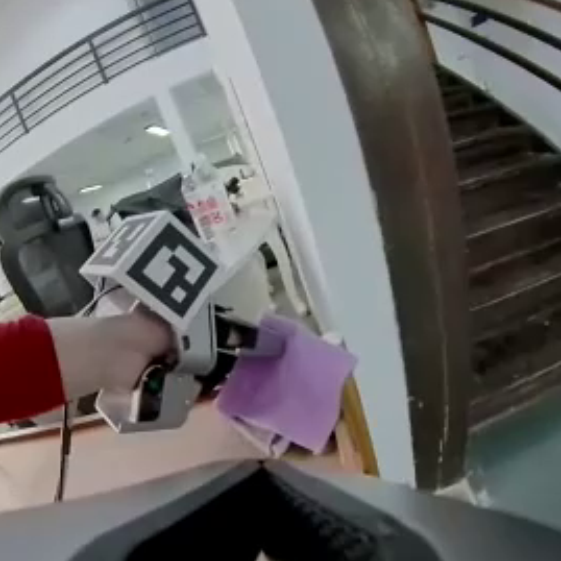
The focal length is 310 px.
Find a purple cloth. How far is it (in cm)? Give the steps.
Position in the image: (286, 395)
Edges: (269, 428), (310, 330)
Size in pixels = √((310 - 269)² + (428 - 330)²) = 106 px
Actual size ≈ 11.3 cm
Depth = focal length · actual size / size in pixels = 310 · 11.3 / 106 = 33.0 cm
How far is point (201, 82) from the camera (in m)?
3.764
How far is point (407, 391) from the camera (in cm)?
57.2
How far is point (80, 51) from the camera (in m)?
3.334
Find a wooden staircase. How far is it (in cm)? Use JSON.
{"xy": [549, 286], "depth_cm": 90.4}
